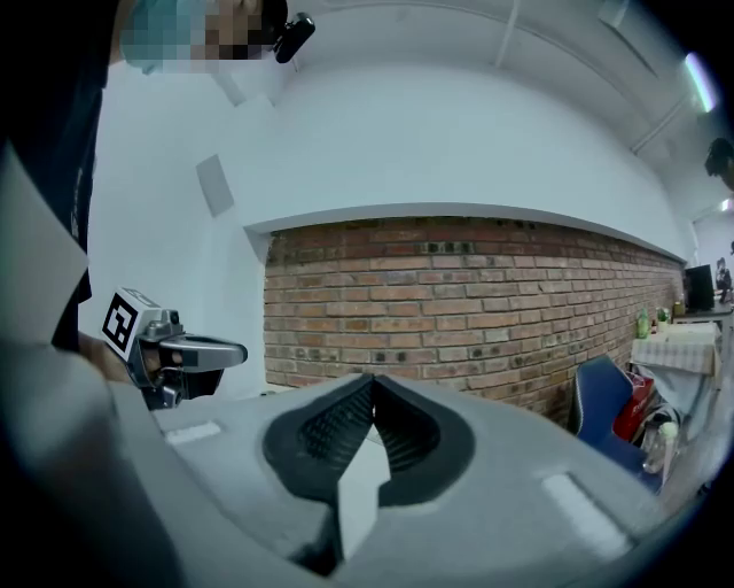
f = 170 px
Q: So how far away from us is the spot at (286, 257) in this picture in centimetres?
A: The spot at (286, 257) sits about 73.2 cm away.
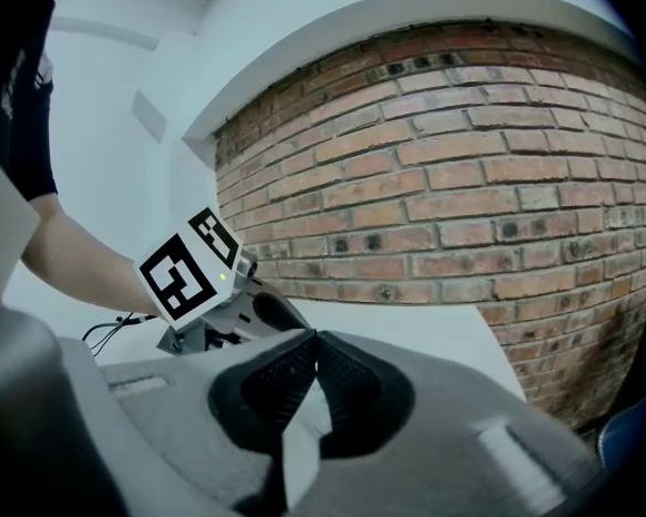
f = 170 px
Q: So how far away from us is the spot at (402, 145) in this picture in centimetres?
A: The spot at (402, 145) sits about 30.3 cm away.
